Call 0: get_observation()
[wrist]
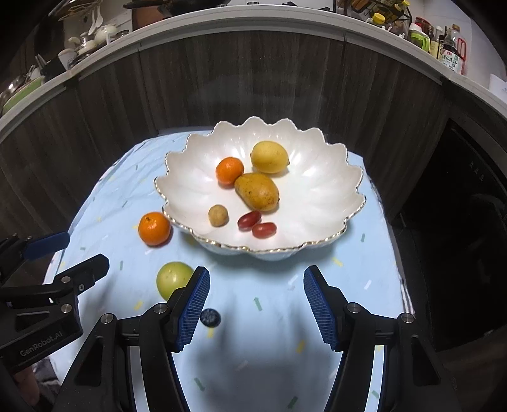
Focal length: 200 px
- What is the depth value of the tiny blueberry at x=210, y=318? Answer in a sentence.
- It's 18.0 centimetres away.
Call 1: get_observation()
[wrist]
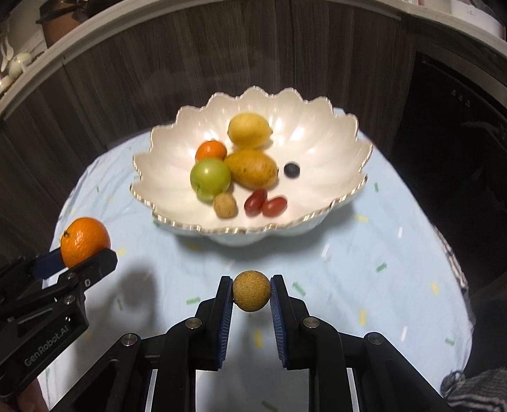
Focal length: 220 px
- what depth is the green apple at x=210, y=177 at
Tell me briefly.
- 23.3 centimetres from the camera.
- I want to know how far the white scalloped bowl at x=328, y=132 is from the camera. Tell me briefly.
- 28.2 centimetres.
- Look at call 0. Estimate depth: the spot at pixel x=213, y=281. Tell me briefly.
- Approximately 21.8 centimetres.
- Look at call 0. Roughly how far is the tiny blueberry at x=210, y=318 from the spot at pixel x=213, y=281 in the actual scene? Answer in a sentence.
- It's about 4.9 centimetres.
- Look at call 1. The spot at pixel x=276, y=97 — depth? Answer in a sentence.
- I'd say 32.7 centimetres.
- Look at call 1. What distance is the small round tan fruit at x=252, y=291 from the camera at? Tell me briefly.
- Roughly 10.6 centimetres.
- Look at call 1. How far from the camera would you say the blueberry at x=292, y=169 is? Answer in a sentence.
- It's about 26.8 centimetres away.
